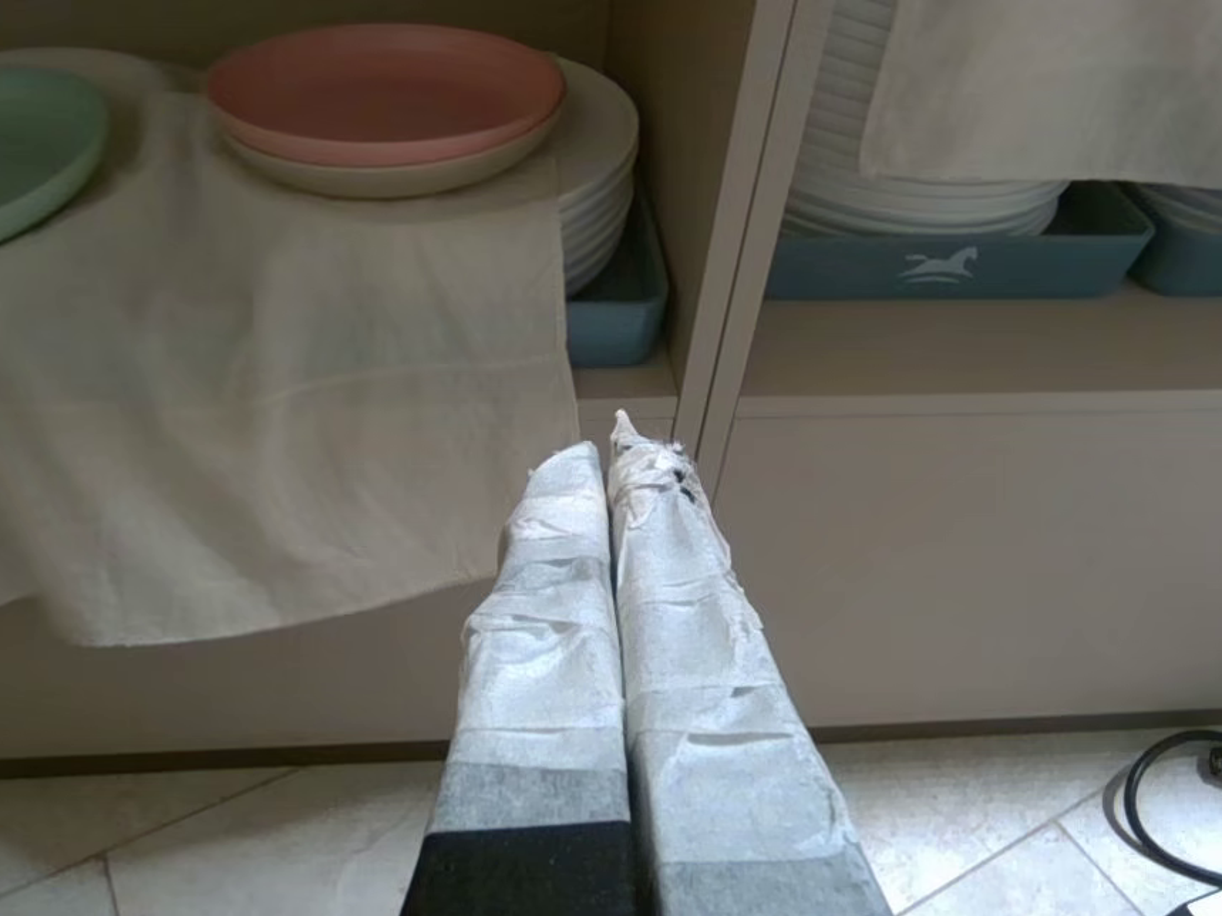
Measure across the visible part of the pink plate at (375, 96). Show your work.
Actual span ~ 18.6 cm
Endpoints: (208, 96), (562, 96)
Span in pixels = 562 - 208 = 354 px
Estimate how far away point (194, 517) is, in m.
0.481
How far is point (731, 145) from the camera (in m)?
0.377
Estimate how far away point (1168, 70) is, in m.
0.451
